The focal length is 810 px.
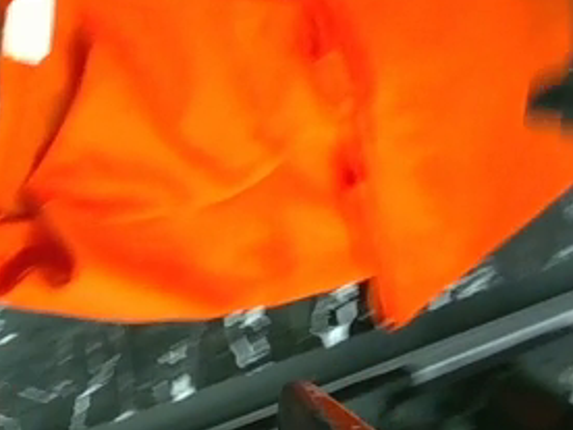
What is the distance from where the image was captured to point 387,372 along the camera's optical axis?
52.7cm

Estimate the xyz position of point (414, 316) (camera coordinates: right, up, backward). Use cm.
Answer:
(7.8, -6.5, -52.4)

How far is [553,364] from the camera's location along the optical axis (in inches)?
24.47

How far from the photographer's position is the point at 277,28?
1.250 feet

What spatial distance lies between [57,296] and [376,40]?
0.198 metres

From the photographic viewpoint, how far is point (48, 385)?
373 mm

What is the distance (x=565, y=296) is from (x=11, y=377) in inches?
16.59

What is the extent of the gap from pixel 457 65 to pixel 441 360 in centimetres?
19.8

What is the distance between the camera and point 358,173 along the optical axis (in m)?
0.437

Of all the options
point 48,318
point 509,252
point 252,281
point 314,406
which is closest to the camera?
point 314,406

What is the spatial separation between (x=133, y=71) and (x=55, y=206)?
0.066 m

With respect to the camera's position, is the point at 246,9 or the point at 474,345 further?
the point at 474,345

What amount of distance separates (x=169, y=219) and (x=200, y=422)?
135 mm

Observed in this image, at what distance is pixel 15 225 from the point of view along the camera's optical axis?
0.332 meters

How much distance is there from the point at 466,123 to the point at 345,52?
10.5 centimetres

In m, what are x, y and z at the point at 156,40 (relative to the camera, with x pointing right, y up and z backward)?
(-0.055, 0.073, -0.344)

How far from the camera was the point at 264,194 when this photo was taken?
0.404 m

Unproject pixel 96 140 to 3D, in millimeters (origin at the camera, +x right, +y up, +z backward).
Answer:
(-80, 31, -335)

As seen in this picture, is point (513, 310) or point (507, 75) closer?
point (507, 75)

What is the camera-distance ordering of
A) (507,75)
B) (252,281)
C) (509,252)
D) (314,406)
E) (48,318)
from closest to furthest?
(314,406), (48,318), (252,281), (507,75), (509,252)

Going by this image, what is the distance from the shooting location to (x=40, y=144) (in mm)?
329

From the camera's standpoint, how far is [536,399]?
55.6 cm

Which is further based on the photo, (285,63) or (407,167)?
(407,167)
